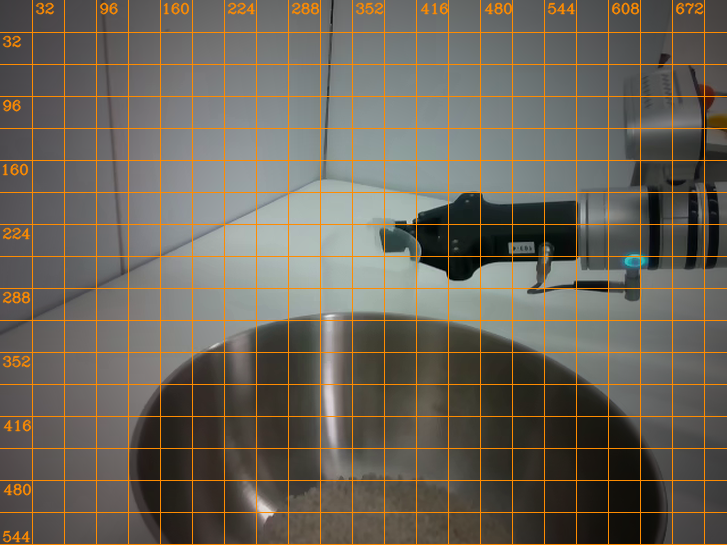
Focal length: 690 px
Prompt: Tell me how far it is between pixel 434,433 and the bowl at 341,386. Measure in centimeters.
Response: 6.1 cm

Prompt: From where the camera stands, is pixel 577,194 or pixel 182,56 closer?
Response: pixel 182,56

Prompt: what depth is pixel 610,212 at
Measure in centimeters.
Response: 46.6 cm

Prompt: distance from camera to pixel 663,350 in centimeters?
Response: 57.6 cm

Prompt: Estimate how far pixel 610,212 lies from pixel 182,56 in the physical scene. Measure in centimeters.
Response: 41.1 cm

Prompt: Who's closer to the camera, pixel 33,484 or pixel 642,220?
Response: pixel 33,484

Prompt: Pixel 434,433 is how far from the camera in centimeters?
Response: 40.4 cm

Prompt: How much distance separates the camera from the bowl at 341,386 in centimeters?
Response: 40.7 cm

